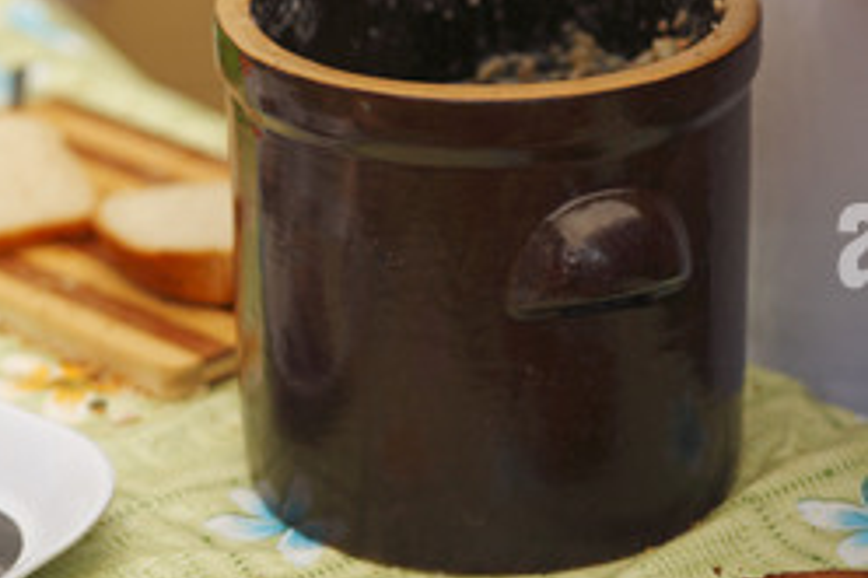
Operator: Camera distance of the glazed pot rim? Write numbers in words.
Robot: one hundred twenty-one centimetres
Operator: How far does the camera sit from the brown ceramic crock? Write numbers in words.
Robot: one hundred twenty-two centimetres
